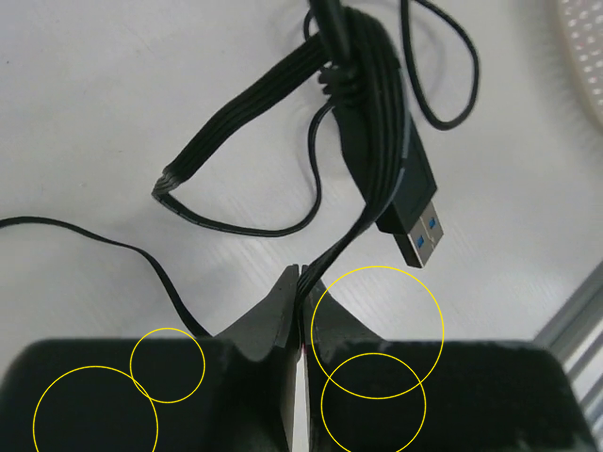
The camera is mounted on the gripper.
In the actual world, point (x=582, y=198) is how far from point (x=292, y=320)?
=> Point (x=582, y=198) and point (x=292, y=320) are 14.7 inches apart.
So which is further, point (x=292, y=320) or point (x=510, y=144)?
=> Looking at point (x=292, y=320) and point (x=510, y=144), the one further back is point (x=510, y=144).
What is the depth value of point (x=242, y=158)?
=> Measured from the camera, point (x=242, y=158) is 10.1 inches away.
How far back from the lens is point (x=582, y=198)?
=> In this image, the depth of point (x=582, y=198) is roughly 13.7 inches.
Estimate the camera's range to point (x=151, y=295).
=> The camera is separated from point (x=151, y=295) by 9.2 inches.
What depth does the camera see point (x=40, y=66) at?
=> The camera's distance to point (x=40, y=66) comes out to 8.9 inches.
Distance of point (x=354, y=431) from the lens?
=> Point (x=354, y=431) has a depth from the camera of 1.1 inches.
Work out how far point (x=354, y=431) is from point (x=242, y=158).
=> Between point (x=354, y=431) and point (x=242, y=158), the distance is 9.5 inches.
